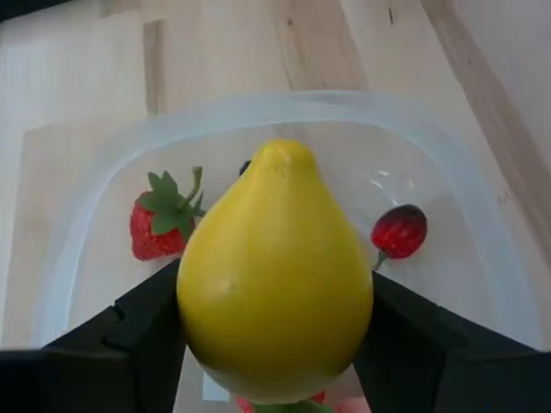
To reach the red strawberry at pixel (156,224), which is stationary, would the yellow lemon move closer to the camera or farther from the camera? farther
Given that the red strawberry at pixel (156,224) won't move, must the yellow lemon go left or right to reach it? left
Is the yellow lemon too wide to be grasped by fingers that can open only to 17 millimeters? yes
